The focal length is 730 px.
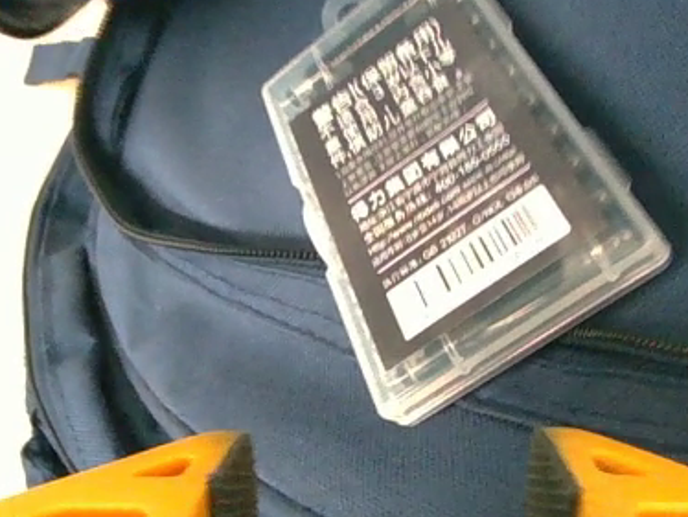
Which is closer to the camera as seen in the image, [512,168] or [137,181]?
[512,168]

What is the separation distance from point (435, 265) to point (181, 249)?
0.079 meters

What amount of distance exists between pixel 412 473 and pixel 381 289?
1.40 inches

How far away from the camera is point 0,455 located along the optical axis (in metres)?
0.330

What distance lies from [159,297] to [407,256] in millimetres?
86

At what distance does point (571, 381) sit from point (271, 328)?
0.233ft

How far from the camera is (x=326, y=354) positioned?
0.512ft

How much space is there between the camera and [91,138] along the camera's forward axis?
0.213 m

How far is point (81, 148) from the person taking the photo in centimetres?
21.2

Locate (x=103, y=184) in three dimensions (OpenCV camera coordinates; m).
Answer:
(-0.066, -0.021, 0.204)

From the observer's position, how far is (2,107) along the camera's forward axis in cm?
43.4

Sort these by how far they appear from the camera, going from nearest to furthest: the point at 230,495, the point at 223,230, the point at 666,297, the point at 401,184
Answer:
the point at 230,495, the point at 666,297, the point at 401,184, the point at 223,230

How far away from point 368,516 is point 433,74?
0.287ft

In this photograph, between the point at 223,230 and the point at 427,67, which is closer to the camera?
the point at 427,67

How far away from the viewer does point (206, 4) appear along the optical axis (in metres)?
0.198

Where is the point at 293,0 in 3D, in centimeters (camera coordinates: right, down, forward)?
(-1.3, -6.4, 17.7)

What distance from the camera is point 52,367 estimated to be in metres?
0.215

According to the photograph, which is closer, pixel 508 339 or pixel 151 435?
pixel 508 339

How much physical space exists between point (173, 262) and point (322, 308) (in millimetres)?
52

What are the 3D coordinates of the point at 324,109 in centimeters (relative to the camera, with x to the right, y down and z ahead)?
(-0.4, -3.3, 15.7)

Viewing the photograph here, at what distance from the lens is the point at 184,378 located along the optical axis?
182mm

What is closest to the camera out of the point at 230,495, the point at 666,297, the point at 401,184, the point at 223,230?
the point at 230,495

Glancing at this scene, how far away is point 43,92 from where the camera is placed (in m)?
0.410
